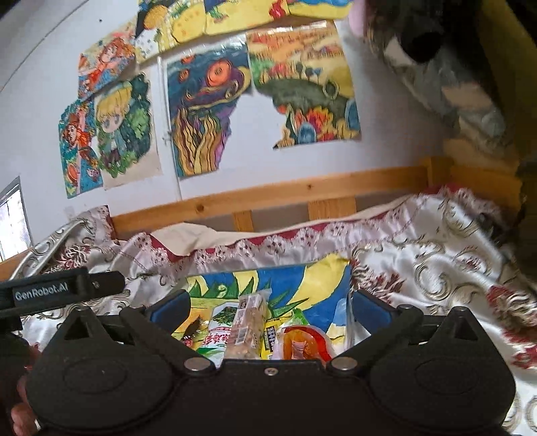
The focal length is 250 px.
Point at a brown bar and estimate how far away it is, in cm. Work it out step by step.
Pixel: (248, 325)
Edges: (232, 323), (264, 329)
Span in pixels = √((264 - 232)² + (329 - 323)²) = 33 px
Actual span ≈ 4.6 cm
Depth = focal length × actual span / span in pixels = 250 × 4.6 / 33 = 34.8 cm
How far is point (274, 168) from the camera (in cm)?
65.7
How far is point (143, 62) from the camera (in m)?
0.594
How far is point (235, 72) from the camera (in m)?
0.594
